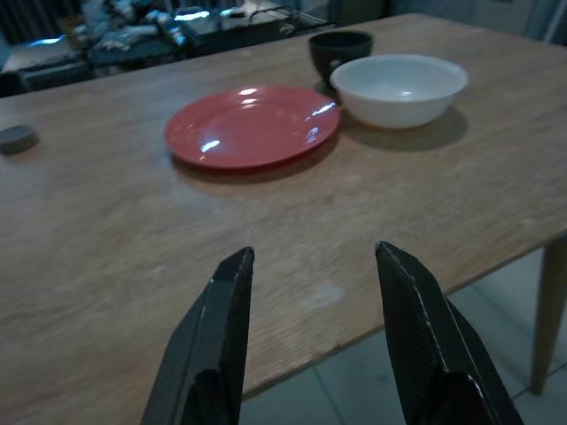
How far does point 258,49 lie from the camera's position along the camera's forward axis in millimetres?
751

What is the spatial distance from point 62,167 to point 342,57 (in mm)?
370

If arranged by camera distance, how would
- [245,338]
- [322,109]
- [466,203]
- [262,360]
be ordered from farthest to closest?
[322,109], [466,203], [262,360], [245,338]

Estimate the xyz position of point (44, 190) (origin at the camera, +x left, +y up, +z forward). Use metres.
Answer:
(0.259, 0.023, 0.385)

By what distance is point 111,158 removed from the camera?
42.8 cm

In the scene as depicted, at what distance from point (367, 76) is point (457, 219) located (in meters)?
0.255

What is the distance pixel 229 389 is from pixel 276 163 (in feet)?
1.076

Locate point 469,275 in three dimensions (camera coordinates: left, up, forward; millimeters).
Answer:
(-130, -46, 258)

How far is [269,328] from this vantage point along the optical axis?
23.7cm

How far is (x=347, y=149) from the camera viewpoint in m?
0.402

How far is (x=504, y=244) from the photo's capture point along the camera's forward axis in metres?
0.278

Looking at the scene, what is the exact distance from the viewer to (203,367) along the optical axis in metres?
0.065

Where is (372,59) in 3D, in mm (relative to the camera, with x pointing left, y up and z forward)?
(-111, 198, 471)

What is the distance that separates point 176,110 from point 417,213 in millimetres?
370

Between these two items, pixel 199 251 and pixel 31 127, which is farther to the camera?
pixel 31 127

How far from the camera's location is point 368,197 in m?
0.336

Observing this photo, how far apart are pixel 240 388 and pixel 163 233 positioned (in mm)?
254

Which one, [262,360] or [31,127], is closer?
[262,360]

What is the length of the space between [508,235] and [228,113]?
35.4 centimetres

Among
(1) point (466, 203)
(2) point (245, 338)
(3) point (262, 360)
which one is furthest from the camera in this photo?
(1) point (466, 203)

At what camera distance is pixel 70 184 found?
390mm

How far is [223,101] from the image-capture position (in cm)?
49.3
